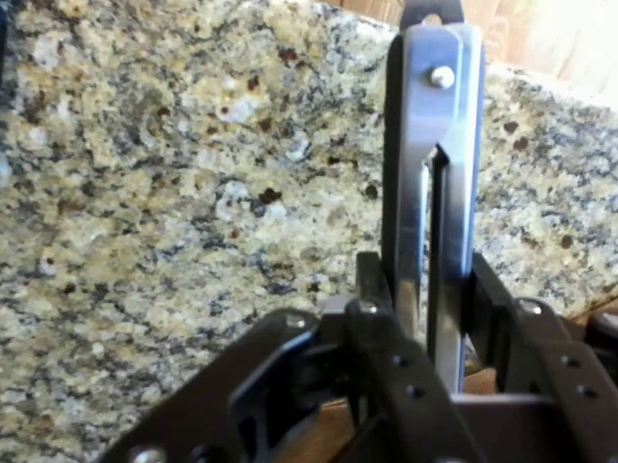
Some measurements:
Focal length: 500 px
distance the surface at column 365, row 236 to the surface at column 32, row 321 ... 7 inches
the surface at column 58, row 28 z distance from camera ... 9 inches
distance camera to the surface at column 32, row 321 ... 10 inches
